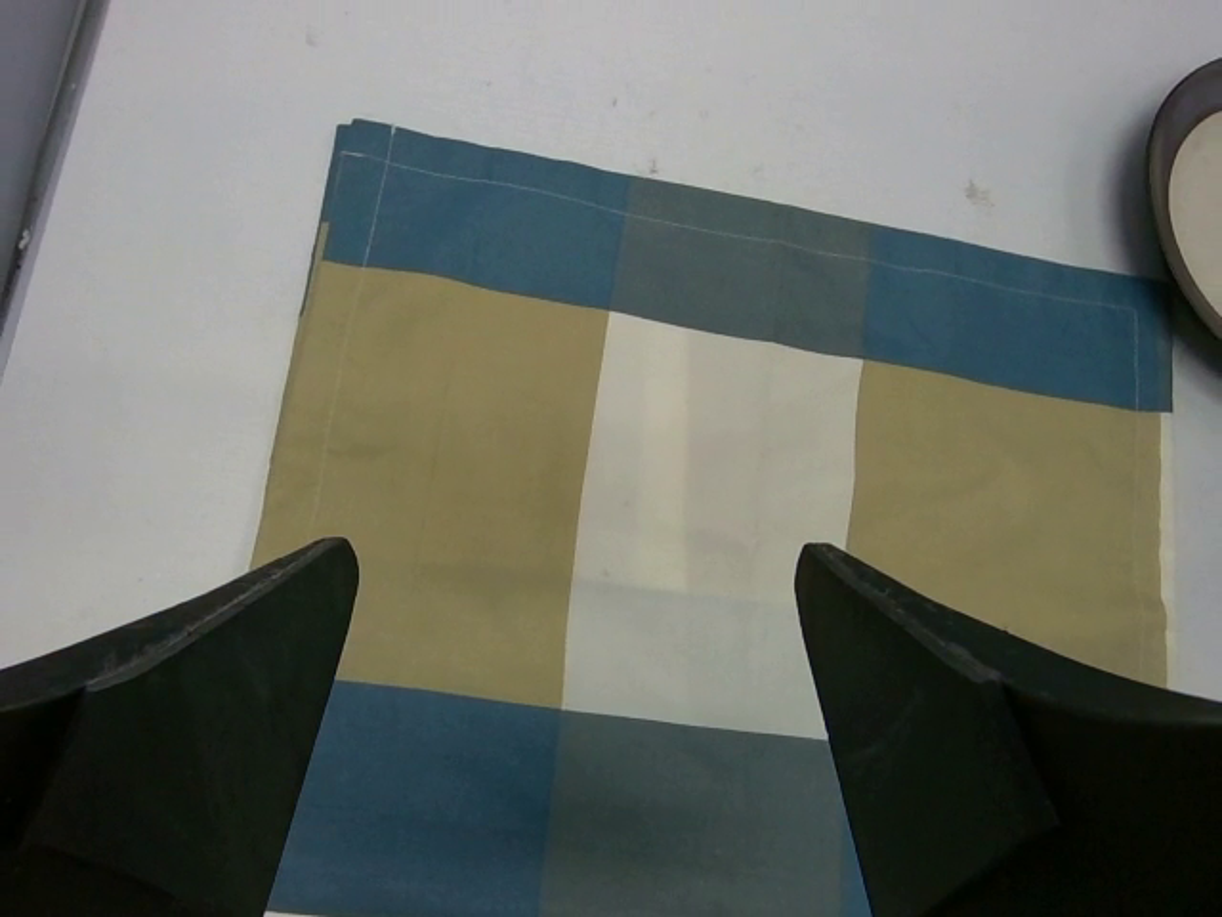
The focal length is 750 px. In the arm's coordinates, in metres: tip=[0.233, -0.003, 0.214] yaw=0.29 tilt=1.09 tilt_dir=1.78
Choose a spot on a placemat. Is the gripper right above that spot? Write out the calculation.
Placemat: at (726, 480)
Spot straight below the gripper: (522, 595)
Gap right in the image ≈ 0.097 m
Gap up in the image ≈ 0.055 m
Image right, in the arm's axes = (cos(yaw), sin(yaw)) = (cos(0.29), sin(0.29)) = (0.958, 0.286)
Image up, in the arm's axes = (-sin(yaw), cos(yaw)) = (-0.286, 0.958)
Move = gap right × image right + gap up × image up = 0.097 × (0.958, 0.286) + 0.055 × (-0.286, 0.958) = (0.077, 0.080) m
New position = tip + move = (0.233, -0.003) + (0.077, 0.080) = (0.310, 0.077) m
Length of the move = √(0.077² + 0.080²) = 0.111 m
Lined up (within 0.02 m)? 0.111 ≥ 0.02, so no
